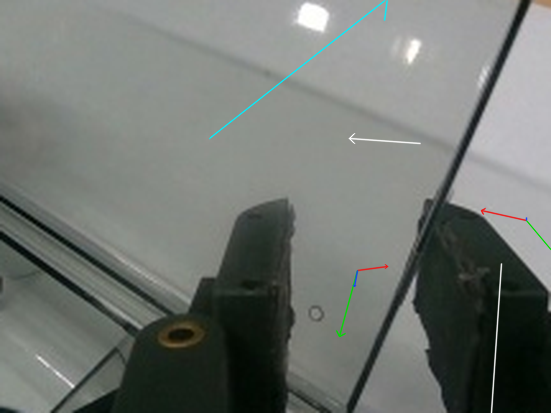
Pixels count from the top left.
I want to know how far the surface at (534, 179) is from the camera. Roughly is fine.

about 21 cm

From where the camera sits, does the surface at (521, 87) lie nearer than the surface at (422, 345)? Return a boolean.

false

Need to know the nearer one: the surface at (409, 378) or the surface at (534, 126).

the surface at (409, 378)

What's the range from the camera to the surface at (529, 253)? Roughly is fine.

about 19 cm

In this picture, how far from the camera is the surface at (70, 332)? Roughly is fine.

about 17 cm

